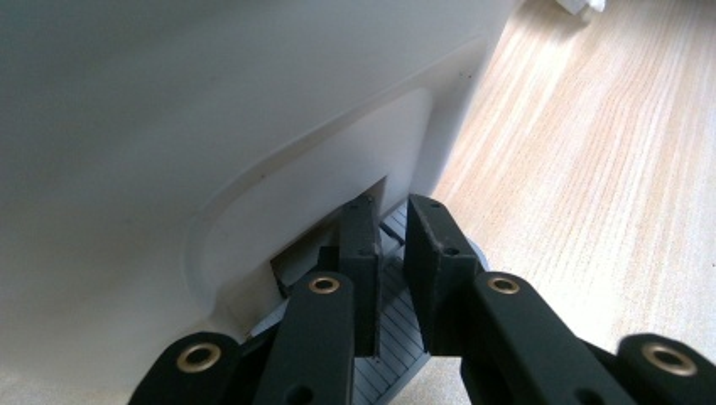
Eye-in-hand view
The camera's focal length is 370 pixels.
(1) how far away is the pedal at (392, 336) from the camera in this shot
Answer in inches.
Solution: 3.6 inches.
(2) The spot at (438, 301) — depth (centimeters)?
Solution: 7.3 centimeters.
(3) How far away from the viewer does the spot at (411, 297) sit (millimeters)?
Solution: 92 millimeters.
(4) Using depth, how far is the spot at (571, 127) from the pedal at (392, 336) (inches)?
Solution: 5.5 inches.
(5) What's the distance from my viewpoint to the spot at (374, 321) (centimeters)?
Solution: 7.5 centimeters.
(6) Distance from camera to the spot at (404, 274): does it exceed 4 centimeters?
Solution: Yes.
